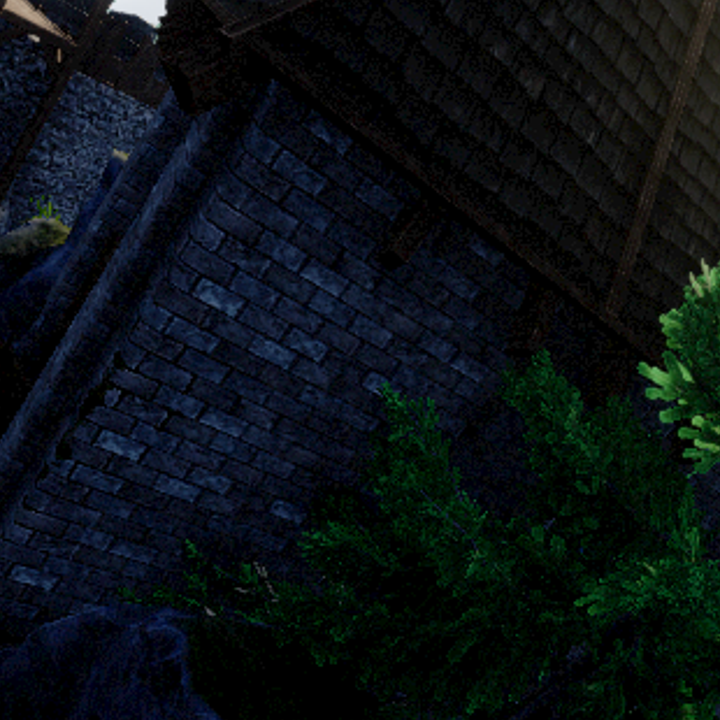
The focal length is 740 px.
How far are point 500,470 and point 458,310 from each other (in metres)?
1.69

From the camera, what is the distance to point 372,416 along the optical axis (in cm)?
671

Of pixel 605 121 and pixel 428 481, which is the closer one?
pixel 428 481

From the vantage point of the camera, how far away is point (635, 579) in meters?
3.48

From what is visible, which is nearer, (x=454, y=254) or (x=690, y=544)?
(x=690, y=544)

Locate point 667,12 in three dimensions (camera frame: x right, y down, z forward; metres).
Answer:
(2.85, -3.16, 6.77)

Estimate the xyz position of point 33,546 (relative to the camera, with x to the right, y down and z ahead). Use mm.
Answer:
(-2670, 1599, 6568)

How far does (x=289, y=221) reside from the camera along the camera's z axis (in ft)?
19.0

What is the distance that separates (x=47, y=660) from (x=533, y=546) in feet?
10.2

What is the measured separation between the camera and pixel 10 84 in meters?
26.4

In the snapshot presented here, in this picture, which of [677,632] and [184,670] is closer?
[677,632]

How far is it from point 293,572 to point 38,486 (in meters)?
2.38

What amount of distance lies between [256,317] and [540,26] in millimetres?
3199

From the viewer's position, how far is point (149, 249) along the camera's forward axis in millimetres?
6286

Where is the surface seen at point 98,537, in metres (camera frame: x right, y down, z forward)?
(-2.19, 1.56, 6.66)

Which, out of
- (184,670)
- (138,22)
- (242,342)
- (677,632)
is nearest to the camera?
(677,632)

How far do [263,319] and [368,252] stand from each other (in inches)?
38.7

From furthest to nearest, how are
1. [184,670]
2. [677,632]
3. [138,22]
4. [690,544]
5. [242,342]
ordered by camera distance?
[138,22], [242,342], [690,544], [184,670], [677,632]

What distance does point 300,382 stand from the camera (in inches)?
252

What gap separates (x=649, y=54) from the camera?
6584mm

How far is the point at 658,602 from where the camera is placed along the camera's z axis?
10.3 ft

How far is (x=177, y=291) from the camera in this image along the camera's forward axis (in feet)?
19.3

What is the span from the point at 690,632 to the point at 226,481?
4348 mm
